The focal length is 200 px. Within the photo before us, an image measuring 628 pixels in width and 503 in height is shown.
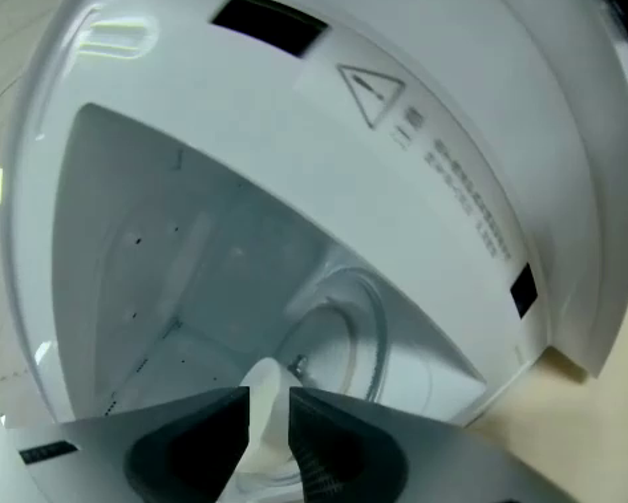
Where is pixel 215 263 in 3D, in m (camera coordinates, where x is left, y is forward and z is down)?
(0.156, 0.297, 0.016)

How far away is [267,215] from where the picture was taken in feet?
0.982

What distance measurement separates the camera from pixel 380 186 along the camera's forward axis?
0.046 meters

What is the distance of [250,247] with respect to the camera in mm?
308

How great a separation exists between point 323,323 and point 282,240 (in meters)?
0.145

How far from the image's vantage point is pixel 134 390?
14.9cm

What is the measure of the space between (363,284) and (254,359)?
0.250m

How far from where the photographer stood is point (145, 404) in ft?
0.491

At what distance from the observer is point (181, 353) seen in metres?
0.266

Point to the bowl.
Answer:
[263, 377]

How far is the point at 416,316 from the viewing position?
0.454 ft

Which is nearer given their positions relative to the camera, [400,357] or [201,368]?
[400,357]

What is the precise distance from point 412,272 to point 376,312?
0.133m

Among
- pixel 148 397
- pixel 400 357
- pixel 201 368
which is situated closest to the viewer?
pixel 400 357

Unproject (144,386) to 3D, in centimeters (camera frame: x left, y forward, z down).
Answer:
(22.0, 16.6, 17.6)

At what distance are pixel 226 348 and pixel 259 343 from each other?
68 millimetres

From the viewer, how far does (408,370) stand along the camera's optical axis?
117 millimetres

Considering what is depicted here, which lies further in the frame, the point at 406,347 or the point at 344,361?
the point at 344,361
